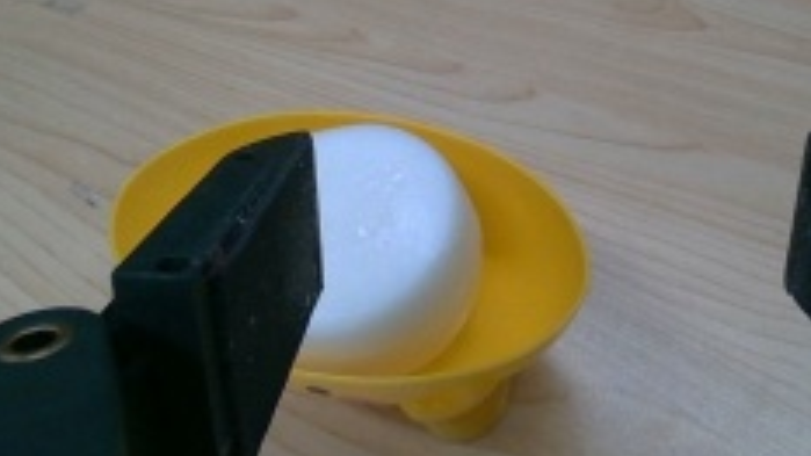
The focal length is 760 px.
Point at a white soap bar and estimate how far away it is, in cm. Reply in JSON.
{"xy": [398, 221], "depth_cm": 18.0}
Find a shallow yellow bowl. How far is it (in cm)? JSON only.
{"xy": [450, 395], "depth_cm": 16.9}
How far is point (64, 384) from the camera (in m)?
0.061
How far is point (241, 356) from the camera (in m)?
0.075
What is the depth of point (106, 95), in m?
0.311
